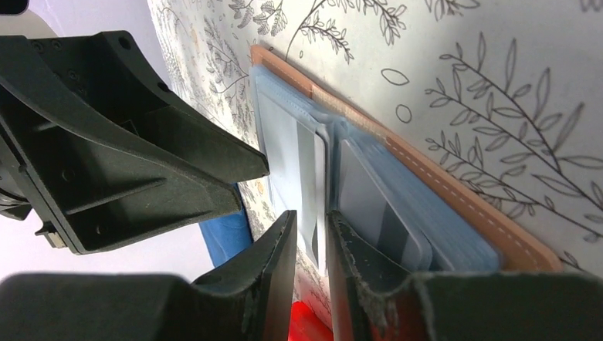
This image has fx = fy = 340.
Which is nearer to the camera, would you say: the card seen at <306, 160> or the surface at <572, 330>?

In this photo, of the card seen at <306, 160> and the surface at <572, 330>, the one closer to the camera is the surface at <572, 330>.

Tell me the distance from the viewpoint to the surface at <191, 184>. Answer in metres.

Along the camera's viewing axis, the surface at <191, 184> is 0.154 metres out.

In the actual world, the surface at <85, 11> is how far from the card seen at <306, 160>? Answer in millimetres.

The estimated distance from the card seen at <306, 160> to the surface at <85, 11> is 483 millimetres.

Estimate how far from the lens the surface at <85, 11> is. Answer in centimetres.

The distance between the lens and the surface at <85, 11> is 46.1 centimetres.

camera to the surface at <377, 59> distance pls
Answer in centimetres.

The camera is separated from the surface at <377, 59> by 10.3 centimetres.

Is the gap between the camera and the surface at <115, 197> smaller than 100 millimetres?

No

